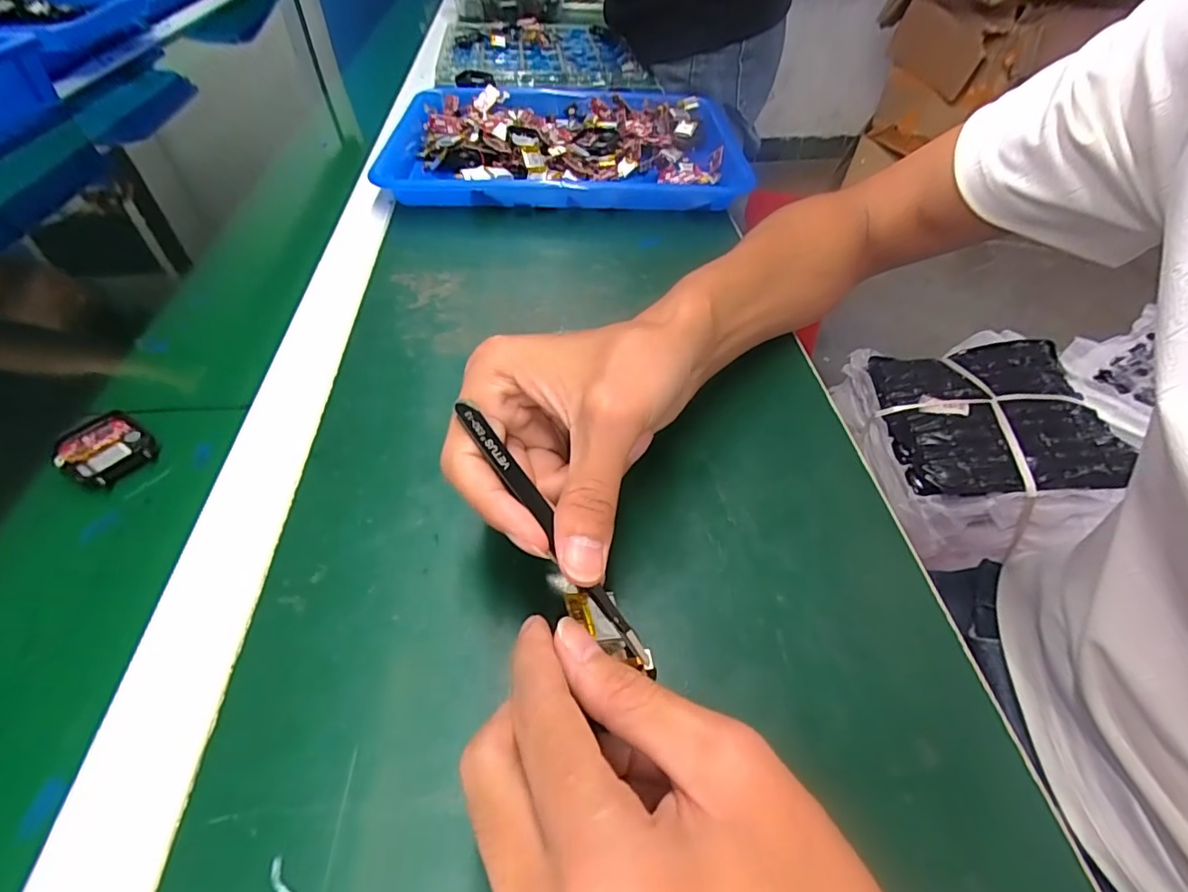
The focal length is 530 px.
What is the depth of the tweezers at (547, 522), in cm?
19.6
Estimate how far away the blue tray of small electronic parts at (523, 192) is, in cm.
52.8
